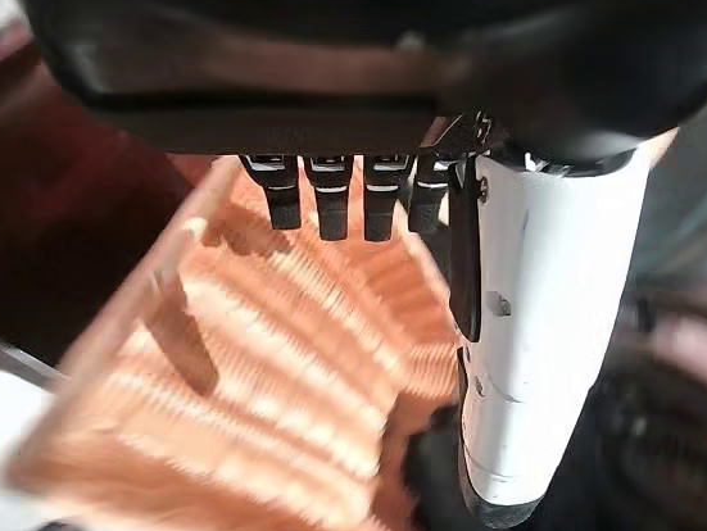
What depth would a depth sensor at the camera report for the spot at (637, 477)? Use a full sentence. -> The camera is separated from the spot at (637, 477) by 0.286 m.
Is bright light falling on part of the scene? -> Yes, it is.
Based on this photo, what's the distance between the spot at (637, 477) and the spot at pixel (82, 207)? Use a full sentence. -> The spot at pixel (82, 207) lies at a distance from the spot at (637, 477) of about 0.397 m.
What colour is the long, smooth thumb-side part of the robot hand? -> White, with a dark tip
What's the range from the camera to the spot at pixel (82, 207)? Use a full sentence. -> In camera coordinates, the spot at pixel (82, 207) has a depth of 0.242 m.
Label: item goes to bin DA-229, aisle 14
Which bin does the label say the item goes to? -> Bin DA-229
Camera distance of the spot at pixel (87, 134)? Use a full sentence. -> The spot at pixel (87, 134) is at a depth of 0.244 m.
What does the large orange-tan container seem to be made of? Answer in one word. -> Wicker
